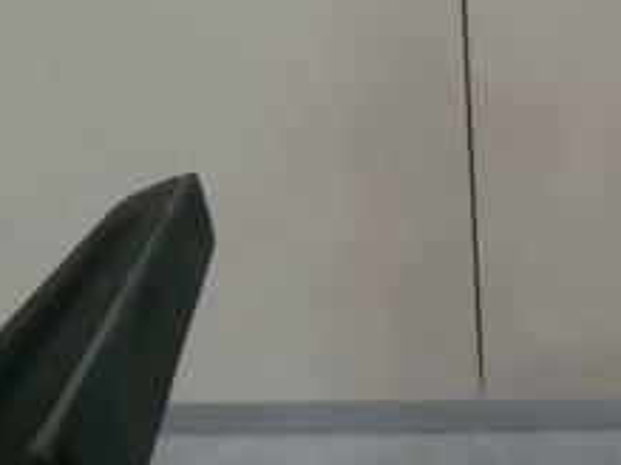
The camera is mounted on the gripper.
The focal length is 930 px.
Point (x=401, y=253) vs point (x=256, y=460): is the first one farther from the camera?
A) Yes B) No
B
Point (x=432, y=15) vs point (x=506, y=284): is the first one farther from the camera?
A) No B) Yes
A
Point (x=494, y=140) vs point (x=613, y=324): is the first one farther from the camera?
A) No B) Yes
A
Please estimate how far point (x=506, y=284) lies from point (x=551, y=219).
A) 2 centimetres B) 7 centimetres C) 4 centimetres D) 12 centimetres
B
Please report the distance between the lens and point (x=551, y=219).
A) 63 centimetres B) 39 centimetres
A
Quick check: how far is point (x=494, y=140) from point (x=613, y=324)?
A) 20 centimetres B) 9 centimetres
A
